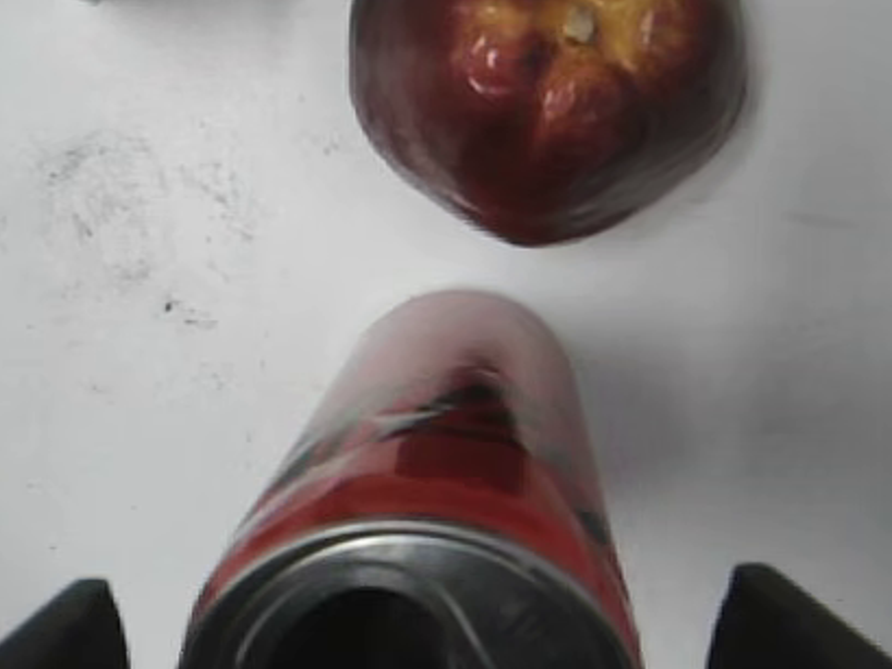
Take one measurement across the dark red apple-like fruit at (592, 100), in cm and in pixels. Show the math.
True size ~ 6.9 cm
Edge pixels: (352, 100), (742, 100)
Apparent size = 742 - 352 = 390 px
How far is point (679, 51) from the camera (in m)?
0.16
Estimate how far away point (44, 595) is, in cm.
27.4
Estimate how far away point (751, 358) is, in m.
0.24
